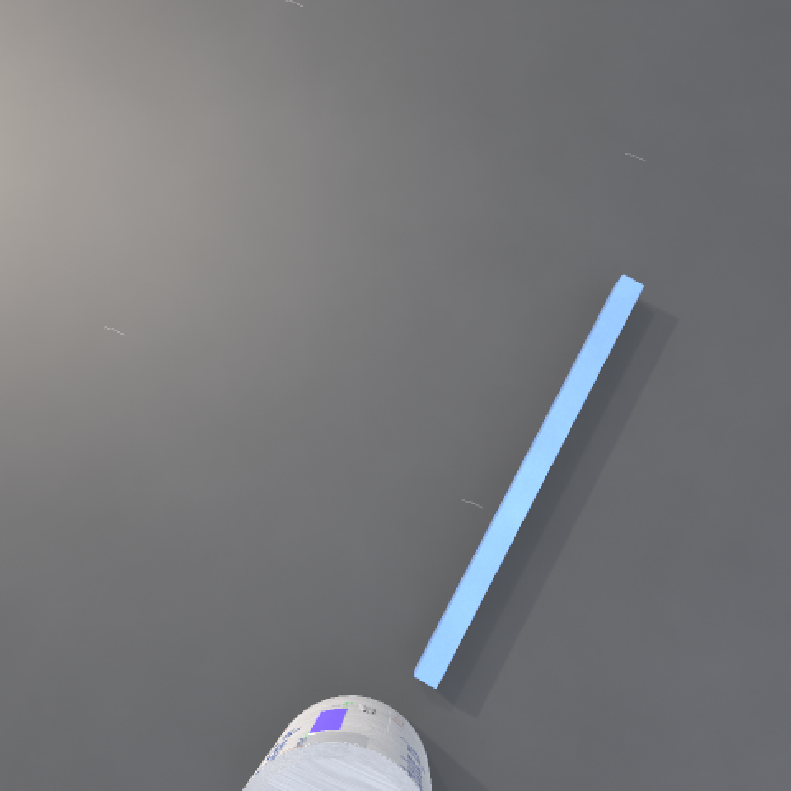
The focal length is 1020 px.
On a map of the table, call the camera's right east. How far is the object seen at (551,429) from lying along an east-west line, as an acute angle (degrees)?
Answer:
~62°
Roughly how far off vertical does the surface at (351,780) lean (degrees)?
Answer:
~90°
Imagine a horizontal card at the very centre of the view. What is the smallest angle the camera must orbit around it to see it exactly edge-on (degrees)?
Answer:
~81°
